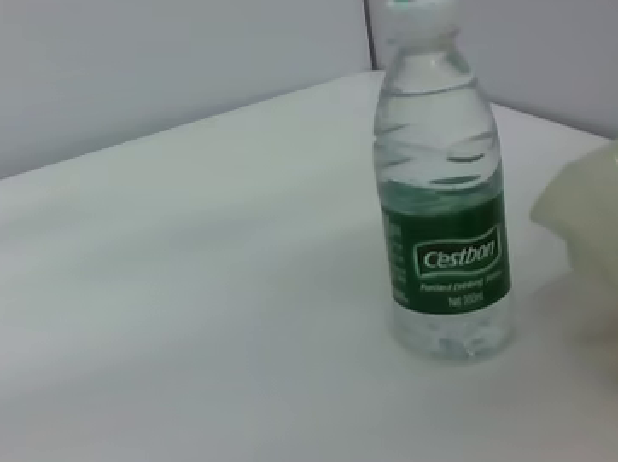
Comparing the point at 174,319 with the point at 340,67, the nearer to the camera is the point at 174,319.
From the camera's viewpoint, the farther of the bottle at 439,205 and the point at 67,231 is the point at 67,231.
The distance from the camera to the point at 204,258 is 26.7 inches.
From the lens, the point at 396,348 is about 21.3 inches away.
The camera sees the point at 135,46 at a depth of 36.1 inches.
